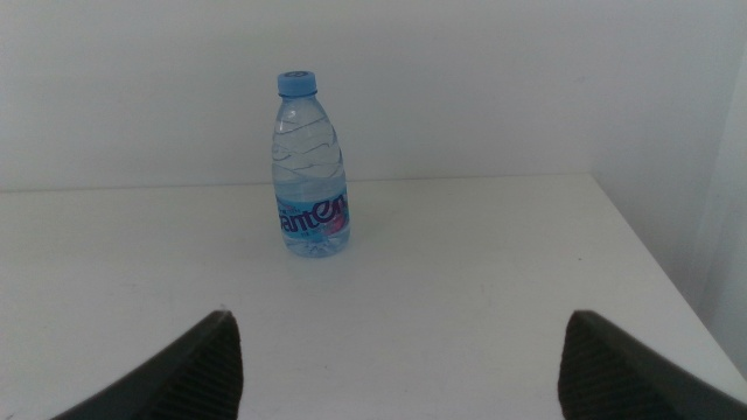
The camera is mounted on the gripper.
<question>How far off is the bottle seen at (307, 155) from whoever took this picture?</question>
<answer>That's 45.3 cm.</answer>
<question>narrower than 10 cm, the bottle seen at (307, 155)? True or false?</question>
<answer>True</answer>
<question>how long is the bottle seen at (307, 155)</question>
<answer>Best guess, 16.8 cm.</answer>
